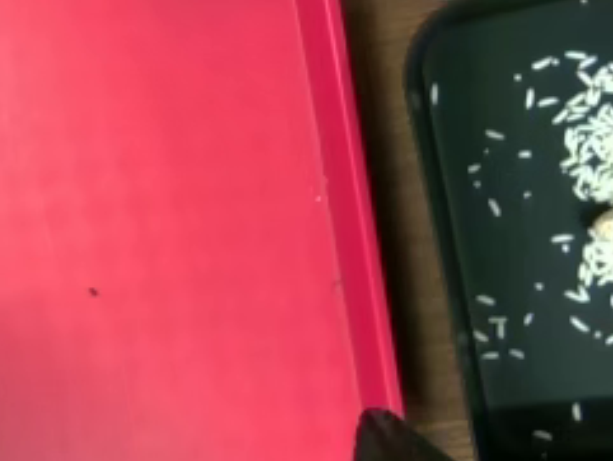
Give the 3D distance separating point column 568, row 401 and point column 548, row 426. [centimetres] 1.3 cm
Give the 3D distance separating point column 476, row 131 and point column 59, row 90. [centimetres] 15.9 cm
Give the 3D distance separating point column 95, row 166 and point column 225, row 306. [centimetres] 7.7 cm
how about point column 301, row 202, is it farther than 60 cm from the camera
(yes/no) No
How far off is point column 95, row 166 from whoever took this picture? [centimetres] 32.5 cm
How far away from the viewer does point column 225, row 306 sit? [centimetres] 33.9 cm
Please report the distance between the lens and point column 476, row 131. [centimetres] 31.7 cm
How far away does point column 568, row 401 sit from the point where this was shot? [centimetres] 34.3 cm
